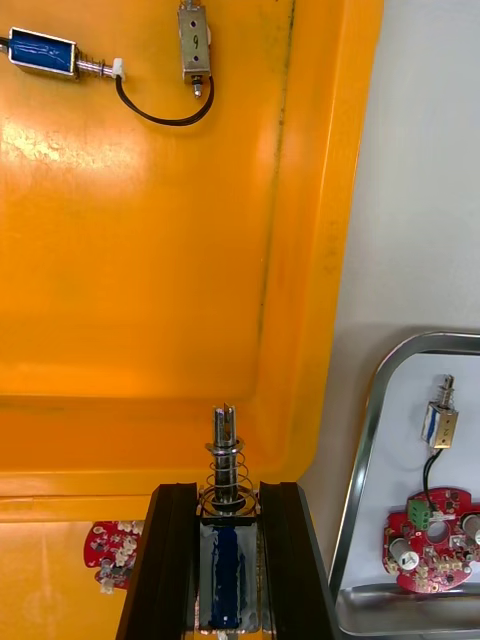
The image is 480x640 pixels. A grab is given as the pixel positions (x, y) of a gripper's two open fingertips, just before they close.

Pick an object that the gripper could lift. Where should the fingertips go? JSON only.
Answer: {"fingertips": [[415, 405], [461, 410]]}

